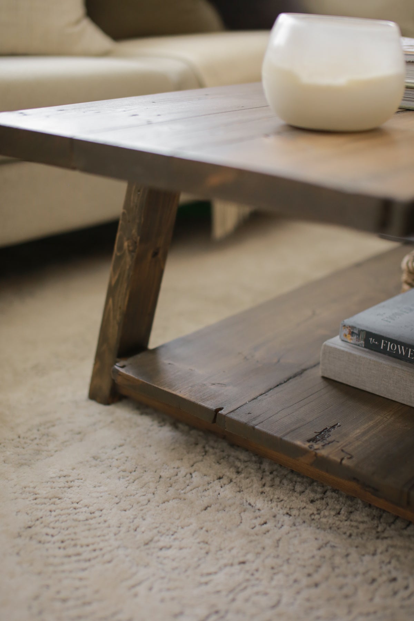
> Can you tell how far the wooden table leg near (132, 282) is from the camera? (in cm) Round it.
Roughly 153 centimetres.
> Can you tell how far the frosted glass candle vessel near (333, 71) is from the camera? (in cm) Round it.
Roughly 123 centimetres.
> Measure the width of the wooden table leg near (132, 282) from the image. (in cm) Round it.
Roughly 8 centimetres.
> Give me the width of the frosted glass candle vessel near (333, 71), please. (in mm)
Roughly 181 millimetres.
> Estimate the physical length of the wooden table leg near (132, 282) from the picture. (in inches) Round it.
Roughly 14 inches.
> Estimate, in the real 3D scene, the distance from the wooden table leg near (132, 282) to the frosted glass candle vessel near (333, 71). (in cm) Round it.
Roughly 48 centimetres.
